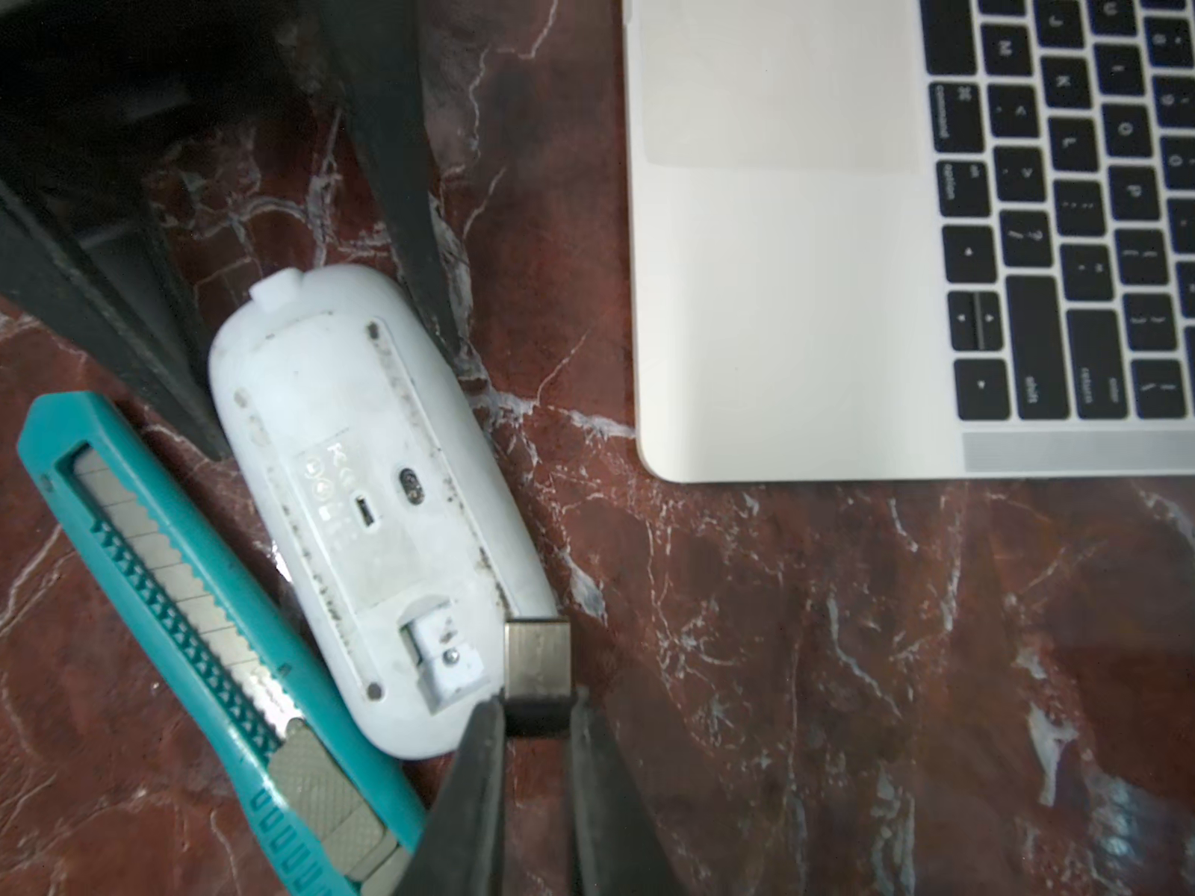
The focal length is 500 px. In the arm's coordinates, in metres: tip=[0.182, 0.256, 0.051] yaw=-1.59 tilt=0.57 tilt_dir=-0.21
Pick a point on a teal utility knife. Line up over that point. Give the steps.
Teal utility knife: at (334, 813)
Where the gripper would land: (538, 727)
Gap right in the image ≈ -0.044 m
Gap up in the image ≈ -0.029 m
Image right, in the arm's axes = (cos(yaw), sin(yaw)) = (cos(-1.59), sin(-1.59)) = (-0.019, -1.000)
Image up, in the arm's axes = (-sin(yaw), cos(yaw)) = (1.000, -0.019)
Move = gap right · image right + gap up · image up = -0.044 · (-0.019, -1.000) + (-0.029) · (1.000, -0.019) = (-0.028, 0.045) m
Goal = tip + move = (0.182, 0.256) + (-0.028, 0.045) = (0.154, 0.301) m
Length of the move = √((-0.028)² + 0.045²) = 0.053 m
Lined up already (within 0.02 m)? 0.053 ≥ 0.02, so no
